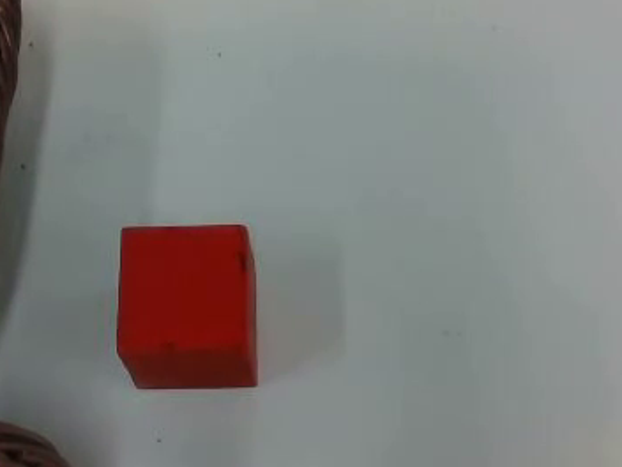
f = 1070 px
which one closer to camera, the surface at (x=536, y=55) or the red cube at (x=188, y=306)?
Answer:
red cube at (x=188, y=306)
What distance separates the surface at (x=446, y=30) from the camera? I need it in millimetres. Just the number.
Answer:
500
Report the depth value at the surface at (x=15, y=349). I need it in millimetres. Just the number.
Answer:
435
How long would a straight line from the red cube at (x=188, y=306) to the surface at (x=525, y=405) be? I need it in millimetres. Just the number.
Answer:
138
